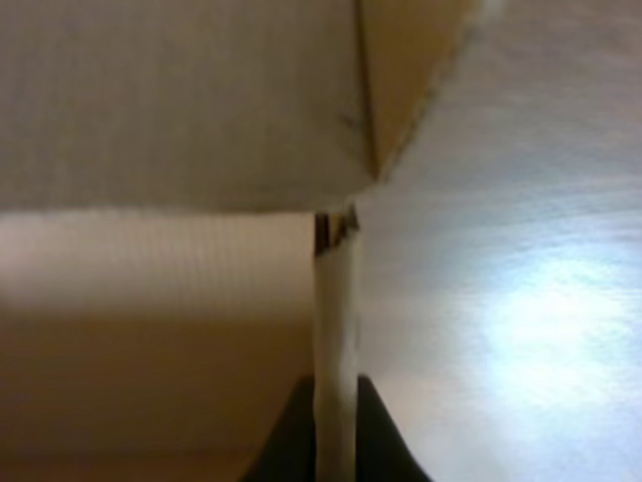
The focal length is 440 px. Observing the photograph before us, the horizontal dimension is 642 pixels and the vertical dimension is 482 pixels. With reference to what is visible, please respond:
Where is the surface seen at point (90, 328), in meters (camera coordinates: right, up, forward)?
(-0.081, -0.031, 0.156)

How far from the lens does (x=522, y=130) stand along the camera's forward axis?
0.492ft

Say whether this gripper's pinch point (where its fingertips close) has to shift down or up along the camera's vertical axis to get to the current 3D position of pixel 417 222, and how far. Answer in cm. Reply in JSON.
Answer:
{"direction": "up", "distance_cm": 4.1}

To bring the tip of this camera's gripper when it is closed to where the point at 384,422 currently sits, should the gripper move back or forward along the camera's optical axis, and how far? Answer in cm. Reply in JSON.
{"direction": "back", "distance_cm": 2.6}

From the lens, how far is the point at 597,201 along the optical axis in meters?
0.163

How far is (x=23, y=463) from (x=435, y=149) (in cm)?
20.2

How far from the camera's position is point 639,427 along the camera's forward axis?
0.726 ft

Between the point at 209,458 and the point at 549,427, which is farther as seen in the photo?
the point at 549,427

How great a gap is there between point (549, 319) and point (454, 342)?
4.3cm

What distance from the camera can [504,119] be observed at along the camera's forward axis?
148 mm

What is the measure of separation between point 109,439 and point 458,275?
0.155 metres

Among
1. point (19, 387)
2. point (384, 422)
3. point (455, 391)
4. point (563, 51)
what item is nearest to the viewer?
point (384, 422)

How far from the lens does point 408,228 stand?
164 mm

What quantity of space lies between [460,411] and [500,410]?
0.068ft

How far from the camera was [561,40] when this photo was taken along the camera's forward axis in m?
0.138

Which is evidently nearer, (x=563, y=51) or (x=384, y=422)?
(x=384, y=422)

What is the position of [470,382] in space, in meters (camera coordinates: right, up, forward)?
(0.070, -0.066, 0.200)

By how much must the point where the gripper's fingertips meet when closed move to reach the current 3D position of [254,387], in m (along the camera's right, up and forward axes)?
(-0.030, -0.024, 0.077)

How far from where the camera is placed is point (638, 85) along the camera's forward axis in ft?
0.475

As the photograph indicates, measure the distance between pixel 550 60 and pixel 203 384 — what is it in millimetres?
170

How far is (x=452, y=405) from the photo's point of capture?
206mm

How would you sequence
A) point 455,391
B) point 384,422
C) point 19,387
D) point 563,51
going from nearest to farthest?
point 384,422, point 563,51, point 19,387, point 455,391

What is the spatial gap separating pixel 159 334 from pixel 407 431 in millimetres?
129

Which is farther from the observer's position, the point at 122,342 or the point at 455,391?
the point at 455,391

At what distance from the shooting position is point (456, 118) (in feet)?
0.482

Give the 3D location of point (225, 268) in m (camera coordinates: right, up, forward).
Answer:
(-0.033, -0.009, 0.151)

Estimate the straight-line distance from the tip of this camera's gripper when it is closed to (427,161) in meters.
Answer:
0.092
